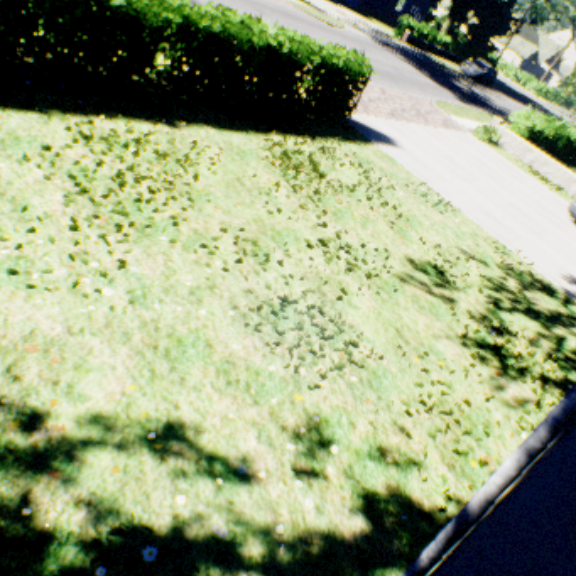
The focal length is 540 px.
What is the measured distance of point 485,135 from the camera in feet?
74.1

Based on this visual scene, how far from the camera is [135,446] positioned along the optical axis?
4878 mm

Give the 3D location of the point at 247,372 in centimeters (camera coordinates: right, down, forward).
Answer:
(-39, 88, 603)

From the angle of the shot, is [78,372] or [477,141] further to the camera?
[477,141]

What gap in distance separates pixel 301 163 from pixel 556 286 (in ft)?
22.1

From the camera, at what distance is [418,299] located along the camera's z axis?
29.0 ft

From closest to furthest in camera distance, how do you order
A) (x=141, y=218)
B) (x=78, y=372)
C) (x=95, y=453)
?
(x=95, y=453)
(x=78, y=372)
(x=141, y=218)

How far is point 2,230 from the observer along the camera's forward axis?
630 centimetres

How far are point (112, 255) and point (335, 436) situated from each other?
10.8ft

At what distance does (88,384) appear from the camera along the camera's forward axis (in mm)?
5191

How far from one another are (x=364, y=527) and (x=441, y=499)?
109cm

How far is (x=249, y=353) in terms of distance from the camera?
6.27 metres

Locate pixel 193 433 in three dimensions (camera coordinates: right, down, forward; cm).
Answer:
(-80, 128, 519)

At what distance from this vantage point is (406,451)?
600 cm

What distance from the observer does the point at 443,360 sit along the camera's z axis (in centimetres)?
771

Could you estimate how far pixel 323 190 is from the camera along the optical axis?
10.8 metres

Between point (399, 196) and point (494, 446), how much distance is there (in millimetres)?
7123

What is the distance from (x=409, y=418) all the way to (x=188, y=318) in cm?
283

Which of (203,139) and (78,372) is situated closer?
(78,372)

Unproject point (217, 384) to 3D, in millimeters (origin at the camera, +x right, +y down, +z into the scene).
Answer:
(-669, 950, 5745)

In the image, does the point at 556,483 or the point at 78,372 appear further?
the point at 78,372

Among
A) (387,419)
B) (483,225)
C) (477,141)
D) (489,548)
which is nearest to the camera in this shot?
(489,548)

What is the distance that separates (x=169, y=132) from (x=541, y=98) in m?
70.5
